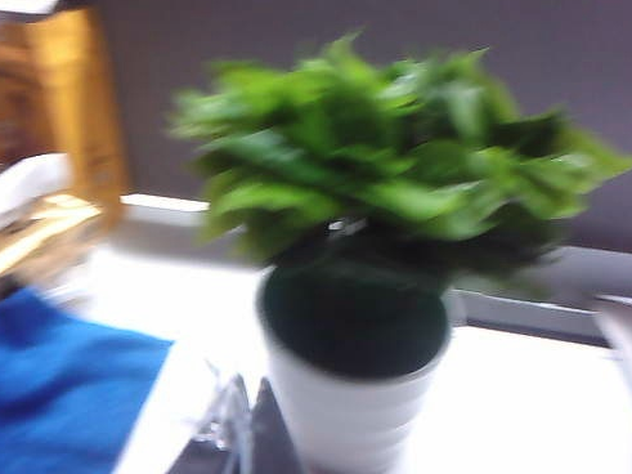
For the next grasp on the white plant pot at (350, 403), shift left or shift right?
right
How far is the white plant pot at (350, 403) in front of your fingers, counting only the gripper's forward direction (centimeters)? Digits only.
20.0
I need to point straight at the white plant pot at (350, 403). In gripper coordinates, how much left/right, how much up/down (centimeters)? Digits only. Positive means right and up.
(3.8, -24.8)
